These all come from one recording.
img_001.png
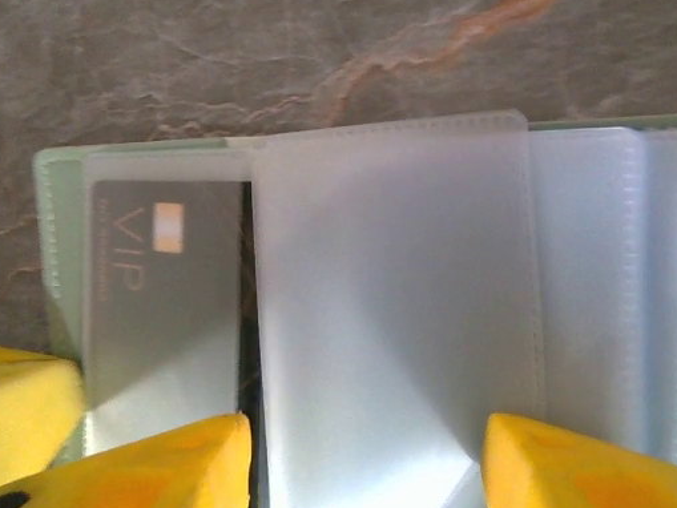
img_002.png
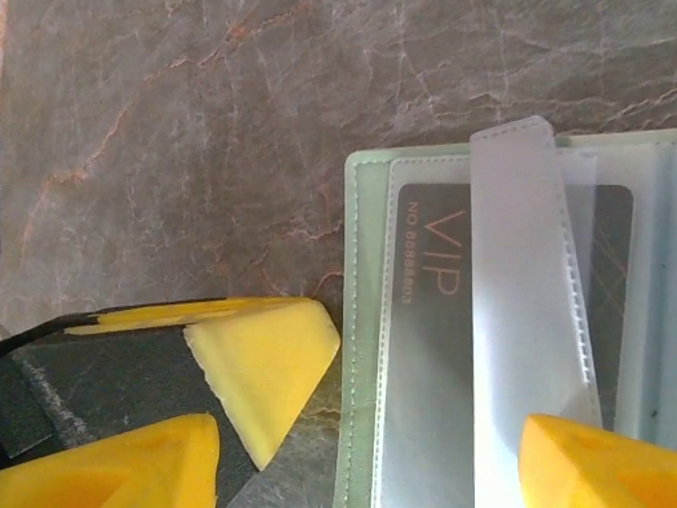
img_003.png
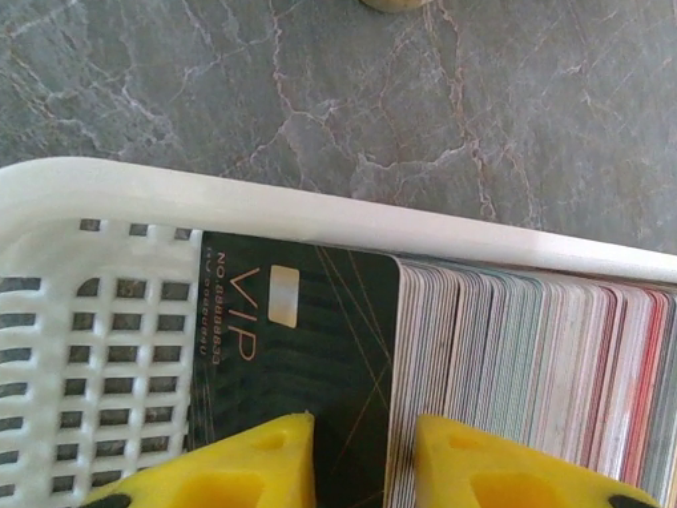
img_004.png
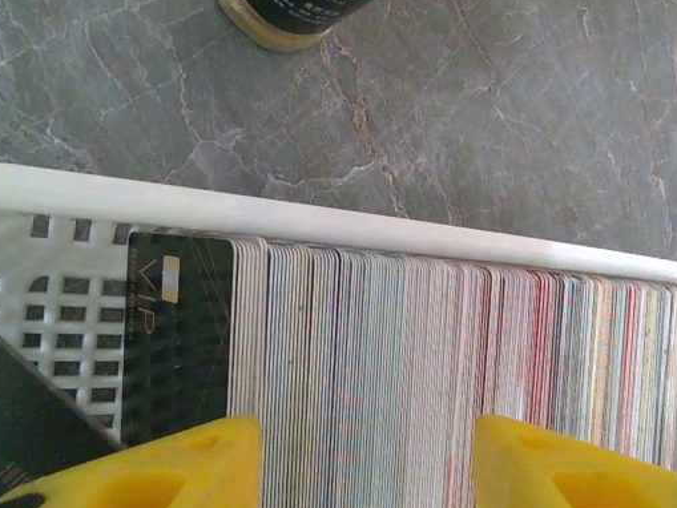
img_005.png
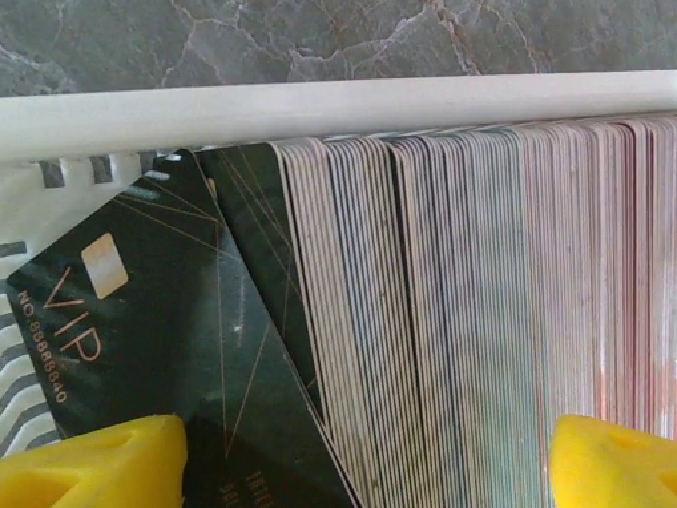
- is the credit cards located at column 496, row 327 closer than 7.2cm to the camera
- no
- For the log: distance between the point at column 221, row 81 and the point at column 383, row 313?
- Close to 7.2cm.
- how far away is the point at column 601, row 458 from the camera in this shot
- Roughly 7.4cm.
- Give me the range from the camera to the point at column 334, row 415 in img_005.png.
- Around 8.4cm.
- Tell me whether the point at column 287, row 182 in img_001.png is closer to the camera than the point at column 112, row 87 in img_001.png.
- yes
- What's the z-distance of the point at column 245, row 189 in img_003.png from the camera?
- About 8.6cm.
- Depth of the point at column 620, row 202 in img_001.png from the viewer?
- Around 8.0cm.
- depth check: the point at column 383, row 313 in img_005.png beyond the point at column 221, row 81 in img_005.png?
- no
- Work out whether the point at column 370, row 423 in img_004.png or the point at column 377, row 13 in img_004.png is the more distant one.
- My answer is the point at column 377, row 13 in img_004.png.
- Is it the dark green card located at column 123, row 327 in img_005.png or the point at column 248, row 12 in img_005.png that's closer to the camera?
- That's the dark green card located at column 123, row 327 in img_005.png.
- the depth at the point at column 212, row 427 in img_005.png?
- Roughly 8.7cm from the viewpoint.
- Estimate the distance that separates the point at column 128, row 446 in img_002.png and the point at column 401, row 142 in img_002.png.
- Best guess: 9.7cm.
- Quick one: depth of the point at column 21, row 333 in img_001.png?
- Close to 15.7cm.
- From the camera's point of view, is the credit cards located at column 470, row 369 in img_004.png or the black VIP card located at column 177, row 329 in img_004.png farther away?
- The credit cards, I'd say.
